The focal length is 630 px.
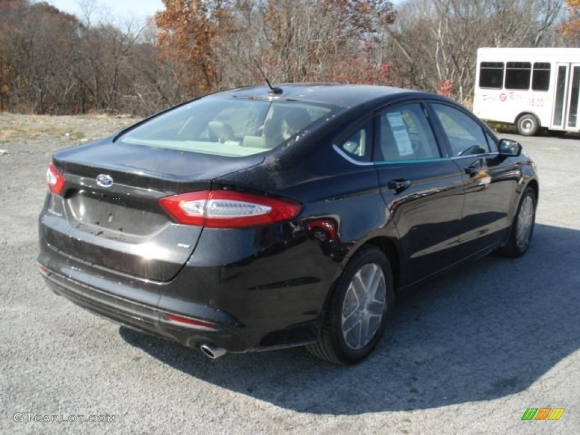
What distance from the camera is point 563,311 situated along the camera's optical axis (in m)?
4.95

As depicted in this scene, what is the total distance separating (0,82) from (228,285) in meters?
32.4

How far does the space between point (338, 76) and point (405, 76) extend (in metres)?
9.92

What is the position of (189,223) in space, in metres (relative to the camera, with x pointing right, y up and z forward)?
(-0.51, -0.03, 3.18)

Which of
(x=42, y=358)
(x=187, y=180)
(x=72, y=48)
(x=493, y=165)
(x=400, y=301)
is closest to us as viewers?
(x=187, y=180)

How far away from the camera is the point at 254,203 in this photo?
3.18 metres

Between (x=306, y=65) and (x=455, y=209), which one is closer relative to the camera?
(x=455, y=209)

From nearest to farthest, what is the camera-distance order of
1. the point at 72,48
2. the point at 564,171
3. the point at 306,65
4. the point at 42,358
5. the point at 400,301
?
the point at 42,358 → the point at 400,301 → the point at 564,171 → the point at 306,65 → the point at 72,48

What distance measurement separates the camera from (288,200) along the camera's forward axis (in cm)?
328

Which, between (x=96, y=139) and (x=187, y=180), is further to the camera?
(x=96, y=139)

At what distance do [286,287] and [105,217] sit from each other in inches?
42.7

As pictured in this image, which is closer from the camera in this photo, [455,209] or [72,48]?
[455,209]

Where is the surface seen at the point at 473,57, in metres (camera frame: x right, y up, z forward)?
(7.96, 6.93, 27.38)

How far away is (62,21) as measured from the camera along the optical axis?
3709 centimetres

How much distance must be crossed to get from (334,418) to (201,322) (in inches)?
34.1

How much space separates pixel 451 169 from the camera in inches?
187

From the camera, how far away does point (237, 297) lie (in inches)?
124

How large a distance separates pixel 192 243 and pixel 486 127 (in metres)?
3.50

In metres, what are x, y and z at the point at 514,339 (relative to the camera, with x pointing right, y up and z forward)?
(1.55, -0.84, 4.38)

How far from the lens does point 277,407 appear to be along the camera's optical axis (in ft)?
11.1

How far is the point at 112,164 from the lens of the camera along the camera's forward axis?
11.5 feet

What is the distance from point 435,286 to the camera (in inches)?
215

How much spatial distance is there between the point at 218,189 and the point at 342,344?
1.25 meters
